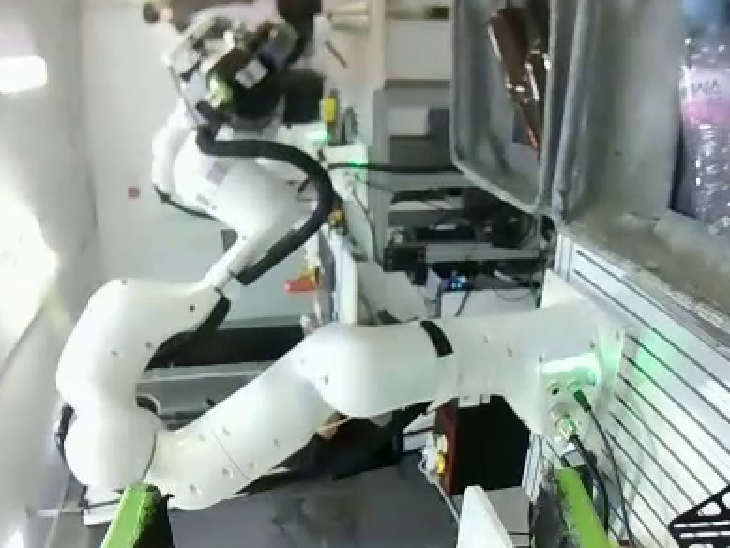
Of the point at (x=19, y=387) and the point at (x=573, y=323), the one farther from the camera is the point at (x=19, y=387).
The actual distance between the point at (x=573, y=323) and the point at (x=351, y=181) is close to 131.8 centimetres.
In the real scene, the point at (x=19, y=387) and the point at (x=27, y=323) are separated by 38.4 centimetres, point to point.
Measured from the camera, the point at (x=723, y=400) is 65.4 centimetres away.
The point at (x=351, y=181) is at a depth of 210.0 centimetres.
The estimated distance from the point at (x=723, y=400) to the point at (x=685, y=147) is 31.0 centimetres.
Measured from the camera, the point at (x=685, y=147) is 49.5 centimetres away.
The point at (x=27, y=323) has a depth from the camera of 326.5 centimetres.
